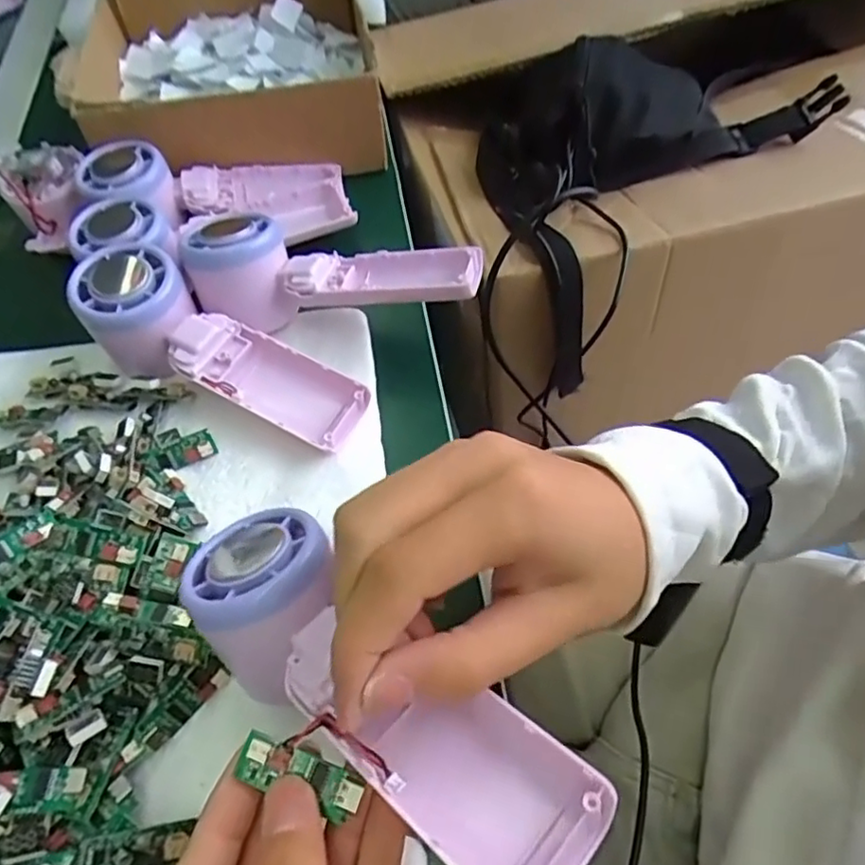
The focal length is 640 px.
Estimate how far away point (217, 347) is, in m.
0.322
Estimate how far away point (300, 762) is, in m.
0.194
